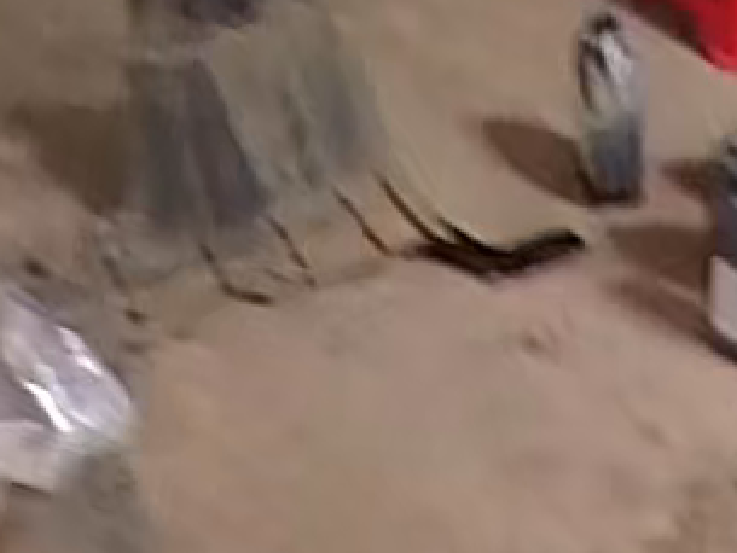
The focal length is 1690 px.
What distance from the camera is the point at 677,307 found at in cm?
198.1

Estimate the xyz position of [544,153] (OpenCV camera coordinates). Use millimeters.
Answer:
(233, -163, 2232)

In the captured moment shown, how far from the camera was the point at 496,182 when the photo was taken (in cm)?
220.6

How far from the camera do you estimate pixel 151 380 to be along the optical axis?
1.983 meters

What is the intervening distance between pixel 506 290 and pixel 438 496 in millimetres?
345

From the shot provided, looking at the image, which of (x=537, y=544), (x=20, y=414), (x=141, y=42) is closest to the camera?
(x=537, y=544)

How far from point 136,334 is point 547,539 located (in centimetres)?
60.0

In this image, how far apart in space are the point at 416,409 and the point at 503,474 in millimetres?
148

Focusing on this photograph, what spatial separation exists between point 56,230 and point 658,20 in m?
0.846

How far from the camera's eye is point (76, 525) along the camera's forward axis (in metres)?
1.784

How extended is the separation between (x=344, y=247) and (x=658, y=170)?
418 millimetres

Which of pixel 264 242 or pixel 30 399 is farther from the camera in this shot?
pixel 264 242

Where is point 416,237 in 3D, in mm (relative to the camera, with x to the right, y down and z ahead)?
(62, -50, 2176)

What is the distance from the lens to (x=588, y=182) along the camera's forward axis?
88.92 inches

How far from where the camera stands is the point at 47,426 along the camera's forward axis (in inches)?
72.68

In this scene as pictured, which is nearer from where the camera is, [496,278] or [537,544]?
[537,544]

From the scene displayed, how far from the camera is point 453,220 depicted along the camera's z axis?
218.6cm

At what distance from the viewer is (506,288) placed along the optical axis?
204.4cm

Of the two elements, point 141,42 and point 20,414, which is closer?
point 20,414

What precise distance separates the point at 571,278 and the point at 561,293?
0.107ft

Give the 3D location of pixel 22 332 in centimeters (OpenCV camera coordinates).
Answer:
(-40.6, 6.6, 201.4)

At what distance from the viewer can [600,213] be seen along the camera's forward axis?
2118 mm

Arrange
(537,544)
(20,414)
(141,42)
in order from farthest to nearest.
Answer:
1. (141,42)
2. (20,414)
3. (537,544)
